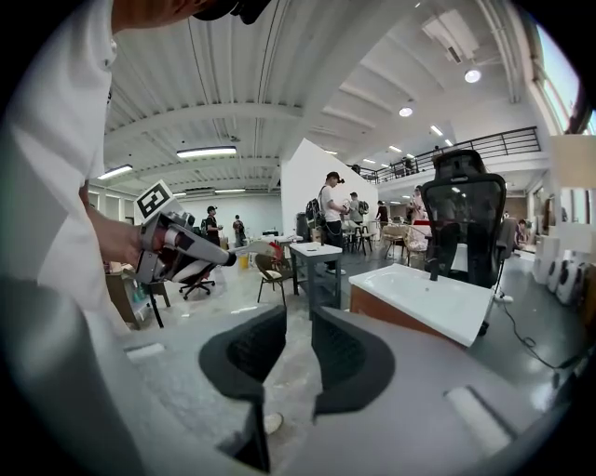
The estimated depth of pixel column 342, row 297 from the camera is 1.597 m.
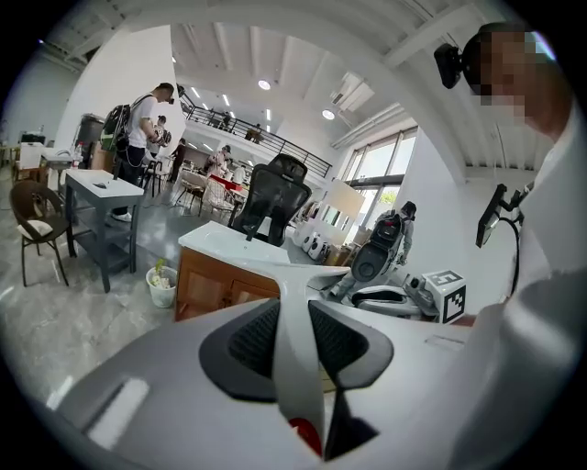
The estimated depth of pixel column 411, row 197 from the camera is 2.155 m.
